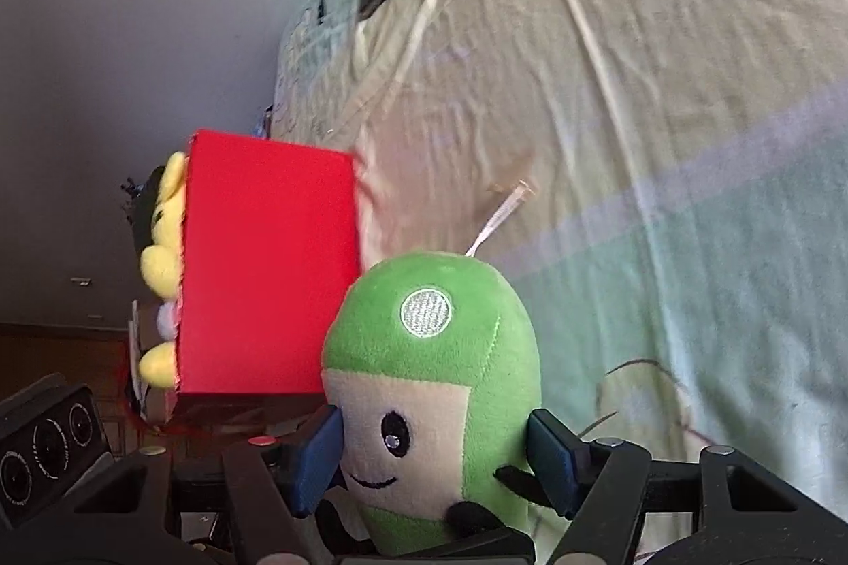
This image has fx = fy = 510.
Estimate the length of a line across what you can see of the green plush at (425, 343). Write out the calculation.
True size ≈ 7.0 cm
Edges: (407, 255), (459, 501)
Size in the image = √((459 − 407)² + (501 − 255)²) = 251 px
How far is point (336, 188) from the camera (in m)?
0.375
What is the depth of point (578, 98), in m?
0.184
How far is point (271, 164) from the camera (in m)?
0.352
